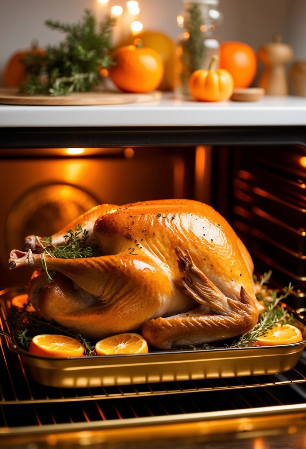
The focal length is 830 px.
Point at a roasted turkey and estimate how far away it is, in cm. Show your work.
Location: (148, 274)
Edge pixels: (8, 266), (251, 278)
Apparent span = √((251 - 8)² + (278 - 266)²) = 243 px
Real span ≈ 37.2 cm
Depth = focal length × real span / apparent span = 830 × 37.2 / 243 = 127.1 cm
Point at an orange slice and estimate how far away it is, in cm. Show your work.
Location: (55, 346)
Edge pixels: (29, 344), (84, 348)
Apparent span = √((84 - 29)² + (348 - 344)²) = 55 px
Real span ≈ 8.2 cm
Depth = focal length × real span / apparent span = 830 × 8.2 / 55 = 123.7 cm
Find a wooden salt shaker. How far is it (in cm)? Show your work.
Location: (275, 66)
Edge pixels: (274, 95), (276, 34)
Apparent span = √((276 - 274)² + (95 - 34)²) = 61 px
Real span ≈ 11.8 cm
Depth = focal length × real span / apparent span = 830 × 11.8 / 61 = 160.6 cm
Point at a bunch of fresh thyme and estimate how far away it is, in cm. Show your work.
Location: (70, 58)
Edge pixels: (26, 93), (115, 21)
Apparent span = √((115 - 26)² + (93 - 21)²) = 114 px
Real span ≈ 20.6 cm
Depth = focal length × real span / apparent span = 830 × 20.6 / 114 = 150.0 cm
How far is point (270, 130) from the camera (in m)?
1.37
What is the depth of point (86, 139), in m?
1.31
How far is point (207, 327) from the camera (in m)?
1.25
